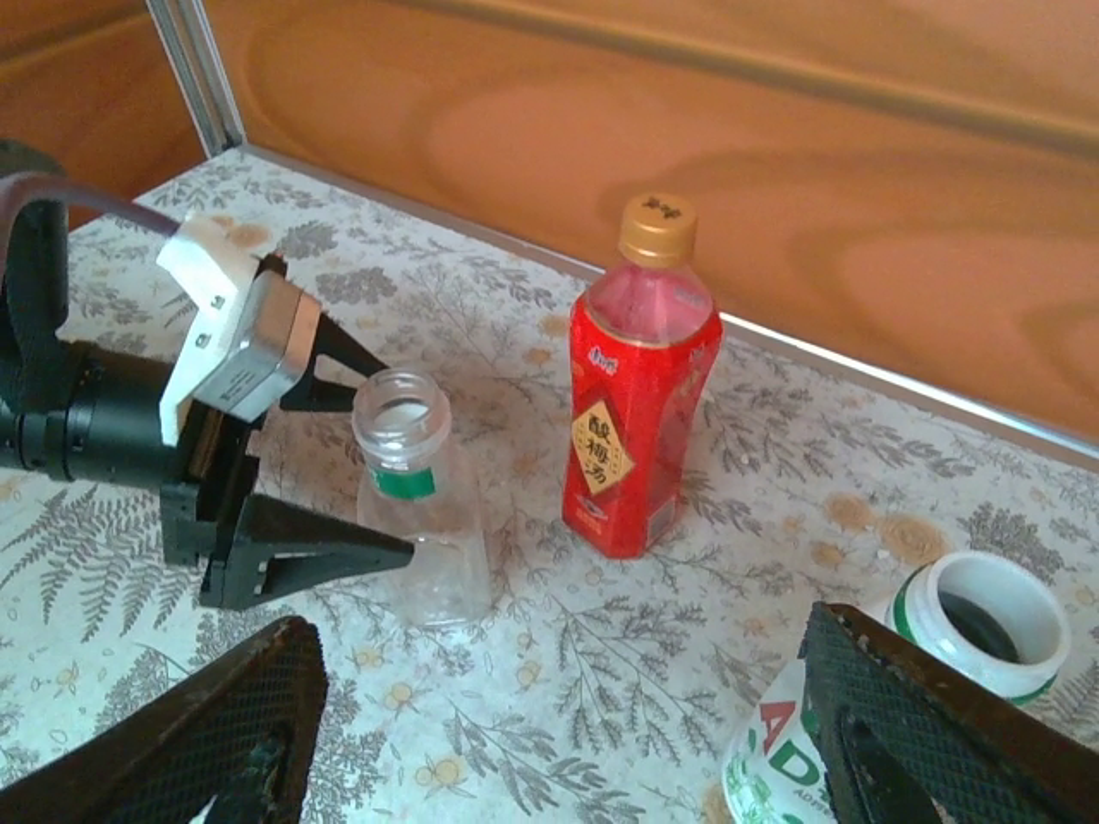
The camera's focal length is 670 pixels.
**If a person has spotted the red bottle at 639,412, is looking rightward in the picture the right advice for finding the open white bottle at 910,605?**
yes

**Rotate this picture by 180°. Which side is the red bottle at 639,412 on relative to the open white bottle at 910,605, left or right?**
right

